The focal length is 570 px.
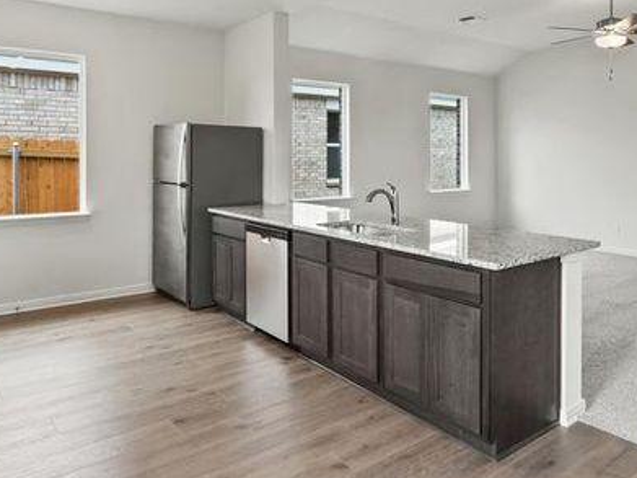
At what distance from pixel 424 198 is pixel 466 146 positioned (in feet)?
3.83

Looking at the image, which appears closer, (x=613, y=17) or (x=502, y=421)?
(x=502, y=421)

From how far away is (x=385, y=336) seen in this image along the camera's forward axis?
314 centimetres

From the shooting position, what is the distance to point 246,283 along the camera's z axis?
4546 millimetres

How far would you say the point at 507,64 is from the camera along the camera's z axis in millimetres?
8109

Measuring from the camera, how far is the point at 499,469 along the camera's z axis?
257cm

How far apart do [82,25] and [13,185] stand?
1.48 metres

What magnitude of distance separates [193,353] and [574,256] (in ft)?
8.40

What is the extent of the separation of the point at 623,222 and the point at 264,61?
16.5 ft

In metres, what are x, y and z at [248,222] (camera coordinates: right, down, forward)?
(-0.50, -0.16, 4.45)

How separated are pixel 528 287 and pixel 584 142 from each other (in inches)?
221

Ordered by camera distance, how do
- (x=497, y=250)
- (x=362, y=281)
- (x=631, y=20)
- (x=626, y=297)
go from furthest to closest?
(x=626, y=297) → (x=631, y=20) → (x=362, y=281) → (x=497, y=250)

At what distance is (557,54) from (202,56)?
4876 millimetres

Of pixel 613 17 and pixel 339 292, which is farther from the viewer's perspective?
pixel 613 17

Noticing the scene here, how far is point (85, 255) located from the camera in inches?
214

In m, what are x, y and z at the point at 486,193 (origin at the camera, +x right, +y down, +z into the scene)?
(2.63, -0.74, 8.62)

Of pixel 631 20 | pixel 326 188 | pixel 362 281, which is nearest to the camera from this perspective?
pixel 362 281

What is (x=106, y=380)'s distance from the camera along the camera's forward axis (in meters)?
3.69

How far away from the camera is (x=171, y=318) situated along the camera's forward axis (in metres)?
4.92

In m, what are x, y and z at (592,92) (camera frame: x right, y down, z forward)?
(3.68, -1.97, 7.11)

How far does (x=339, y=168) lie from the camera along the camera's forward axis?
7.16 metres

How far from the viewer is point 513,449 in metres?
2.70
